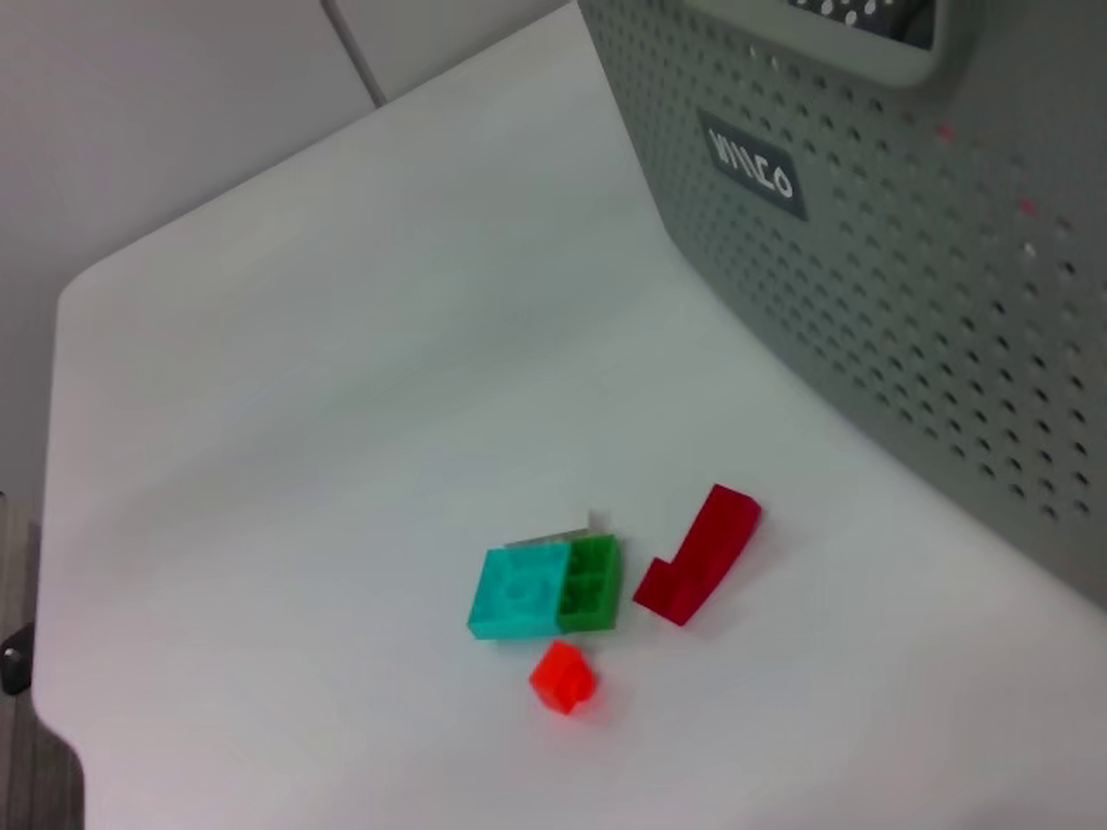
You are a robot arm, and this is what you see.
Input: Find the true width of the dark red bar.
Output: About 0.7 inches.
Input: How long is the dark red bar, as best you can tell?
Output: About 1.9 inches.
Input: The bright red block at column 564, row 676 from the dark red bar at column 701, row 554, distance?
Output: About 2.3 inches.
